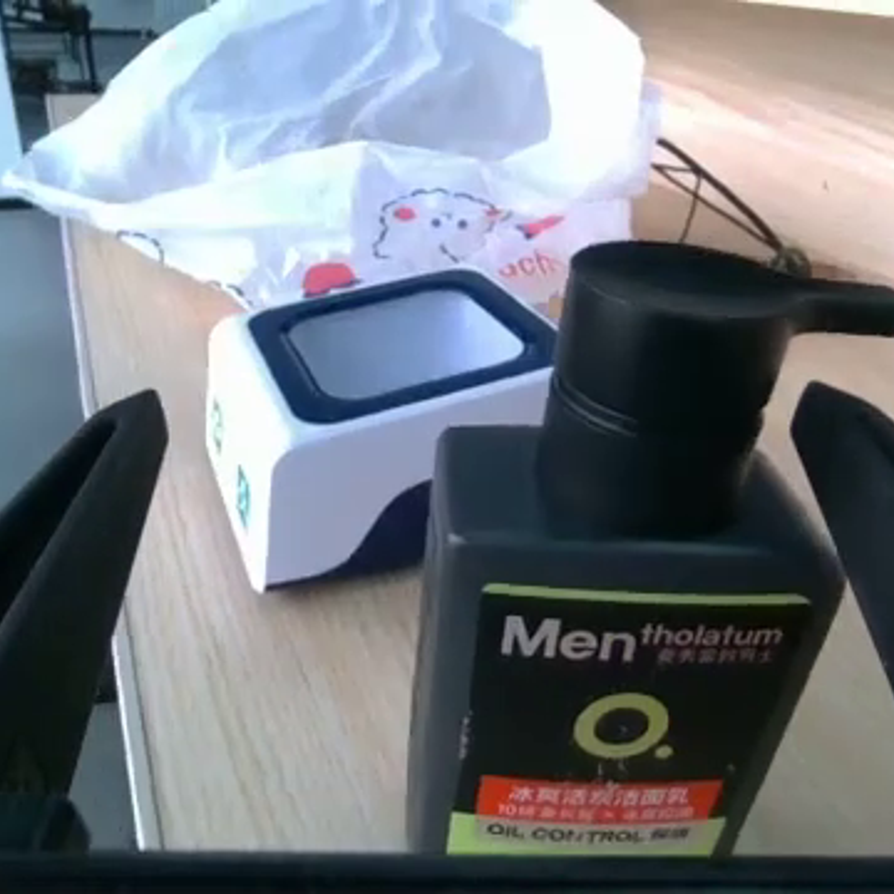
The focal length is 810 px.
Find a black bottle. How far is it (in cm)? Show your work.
Position in the image: (636, 579)
Endpoints: (432, 513), (832, 615)
Size in the image = sqrt((832 - 432)^2 + (615 - 513)^2) = 413 px
Actual size: about 6.3 cm
Distance = focal length * actual size / size in the image = 810 * 6.3 / 413 = 12.4 cm
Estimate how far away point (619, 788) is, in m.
0.140
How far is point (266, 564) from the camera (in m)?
0.245
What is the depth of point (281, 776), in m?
0.205
